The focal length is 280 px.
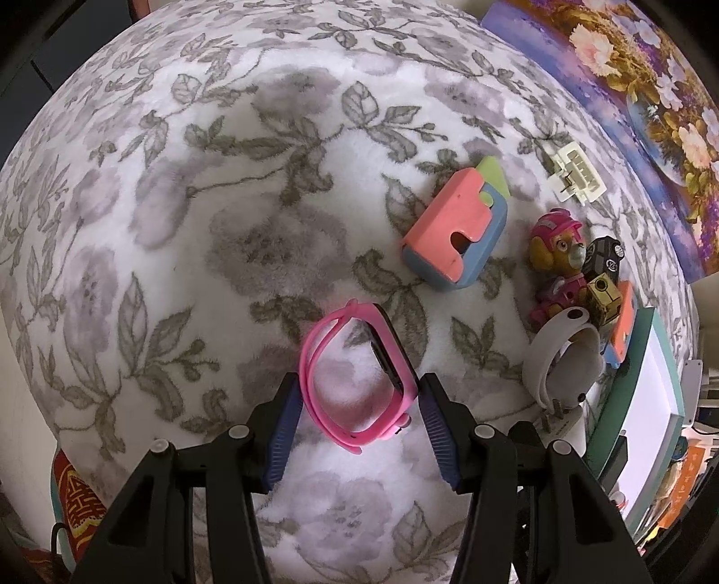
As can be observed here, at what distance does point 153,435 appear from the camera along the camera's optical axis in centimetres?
11.0

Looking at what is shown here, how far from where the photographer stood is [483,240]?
130 mm

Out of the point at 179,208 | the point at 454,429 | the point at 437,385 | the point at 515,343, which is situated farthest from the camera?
the point at 515,343

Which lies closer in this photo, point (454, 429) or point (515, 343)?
point (454, 429)

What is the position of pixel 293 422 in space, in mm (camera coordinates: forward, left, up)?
(97, 25, -43)

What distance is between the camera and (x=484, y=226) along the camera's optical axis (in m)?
0.130

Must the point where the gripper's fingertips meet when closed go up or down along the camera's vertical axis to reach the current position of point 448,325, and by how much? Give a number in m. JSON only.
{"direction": "up", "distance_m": 0.026}

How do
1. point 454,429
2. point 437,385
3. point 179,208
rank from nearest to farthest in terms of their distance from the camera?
point 454,429
point 437,385
point 179,208

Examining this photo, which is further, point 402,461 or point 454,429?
point 402,461

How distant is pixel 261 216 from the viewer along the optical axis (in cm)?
13.2

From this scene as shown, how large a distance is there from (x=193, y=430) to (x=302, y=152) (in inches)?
6.49

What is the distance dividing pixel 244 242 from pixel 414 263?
0.283 feet

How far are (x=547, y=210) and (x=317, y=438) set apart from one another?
0.217 m

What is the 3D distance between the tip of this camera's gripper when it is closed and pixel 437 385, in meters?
0.042

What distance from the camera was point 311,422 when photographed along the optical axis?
0.408 ft

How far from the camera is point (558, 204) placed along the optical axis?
16.6 centimetres

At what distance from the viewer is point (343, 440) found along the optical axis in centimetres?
11.4

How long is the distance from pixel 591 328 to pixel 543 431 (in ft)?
0.218

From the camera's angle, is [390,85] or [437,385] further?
[390,85]

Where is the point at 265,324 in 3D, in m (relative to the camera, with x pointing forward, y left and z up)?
(0.127, 0.044, -0.007)

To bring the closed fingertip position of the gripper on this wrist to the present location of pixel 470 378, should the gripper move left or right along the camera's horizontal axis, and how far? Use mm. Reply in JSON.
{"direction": "right", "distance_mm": 62}

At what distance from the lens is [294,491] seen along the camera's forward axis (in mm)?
118

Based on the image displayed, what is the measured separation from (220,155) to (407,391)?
16.5cm

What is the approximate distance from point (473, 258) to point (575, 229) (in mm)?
82

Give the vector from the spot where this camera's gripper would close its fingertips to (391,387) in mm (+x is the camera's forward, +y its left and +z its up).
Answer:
(2, -16, -4)

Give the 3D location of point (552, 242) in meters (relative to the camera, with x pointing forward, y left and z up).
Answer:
(0.130, -0.114, 0.039)

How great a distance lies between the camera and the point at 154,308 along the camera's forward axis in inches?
4.65
